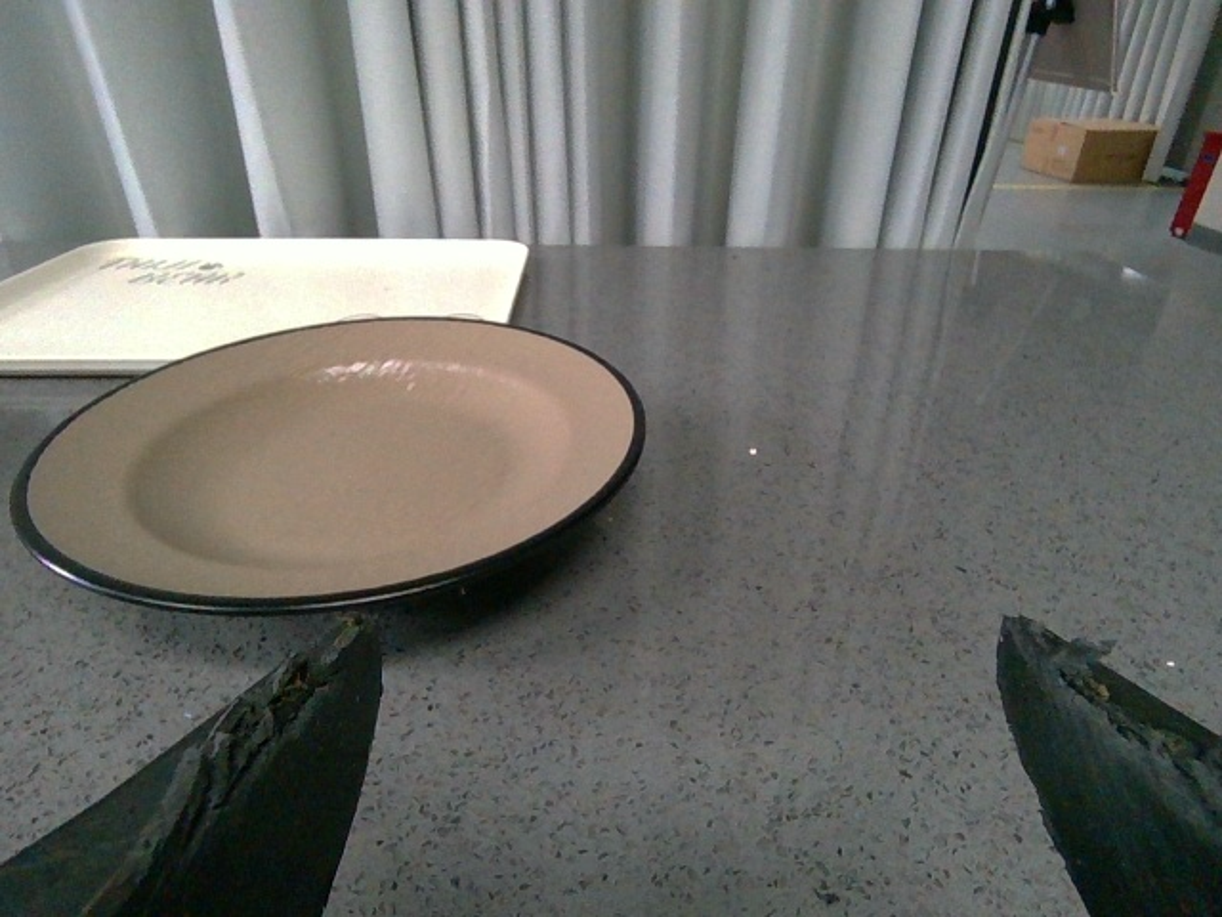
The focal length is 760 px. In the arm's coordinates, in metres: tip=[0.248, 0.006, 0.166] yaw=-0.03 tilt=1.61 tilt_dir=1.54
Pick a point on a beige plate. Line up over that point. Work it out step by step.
Beige plate: pixel (323, 459)
Where the gripper would land: below the picture
Error right in the picture ~ -0.133 m
Error up in the picture ~ 0.208 m
Picture right, in the arm's axes = (cos(yaw), sin(yaw)) = (cos(-0.03), sin(-0.03)) = (1.000, -0.030)
Picture up, in the arm's axes = (-sin(yaw), cos(yaw)) = (0.030, 1.000)
Move = error right * picture right + error up * picture up = -0.133 * (1.000, -0.030) + 0.208 * (0.030, 1.000) = (-0.127, 0.212) m
Target = tip + move = (0.248, 0.006) + (-0.127, 0.212) = (0.121, 0.218) m
Length of the move = sqrt((-0.127)**2 + 0.212**2) = 0.247 m
Lined up before moving (within 0.02 m)? 0.247 >= 0.02, so no
